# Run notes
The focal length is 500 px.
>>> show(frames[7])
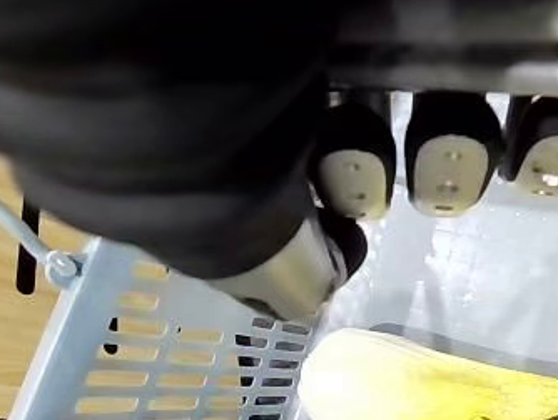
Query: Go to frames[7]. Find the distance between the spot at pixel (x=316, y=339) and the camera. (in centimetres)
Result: 41.8 cm
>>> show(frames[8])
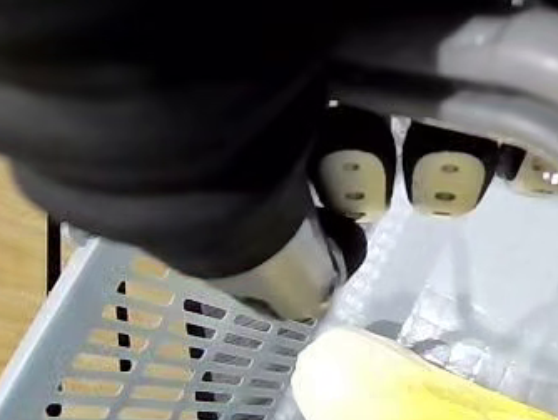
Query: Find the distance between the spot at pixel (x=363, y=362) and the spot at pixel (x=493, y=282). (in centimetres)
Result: 11.1 cm
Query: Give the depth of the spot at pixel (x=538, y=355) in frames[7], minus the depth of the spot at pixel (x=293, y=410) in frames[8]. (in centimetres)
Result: -8.5 cm
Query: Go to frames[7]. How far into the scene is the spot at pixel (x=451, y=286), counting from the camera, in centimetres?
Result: 36.8 cm
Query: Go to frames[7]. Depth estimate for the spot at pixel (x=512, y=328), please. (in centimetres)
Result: 33.5 cm
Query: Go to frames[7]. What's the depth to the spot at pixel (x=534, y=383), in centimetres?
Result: 28.7 cm
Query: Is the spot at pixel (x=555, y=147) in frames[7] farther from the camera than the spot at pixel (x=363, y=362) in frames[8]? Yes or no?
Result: No
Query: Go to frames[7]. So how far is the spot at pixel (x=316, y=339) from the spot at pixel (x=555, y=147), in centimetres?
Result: 35.6 cm
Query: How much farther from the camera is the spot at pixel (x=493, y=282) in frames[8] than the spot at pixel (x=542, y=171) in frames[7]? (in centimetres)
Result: 25.8 cm
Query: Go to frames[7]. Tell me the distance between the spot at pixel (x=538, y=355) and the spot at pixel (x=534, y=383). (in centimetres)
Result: 3.9 cm
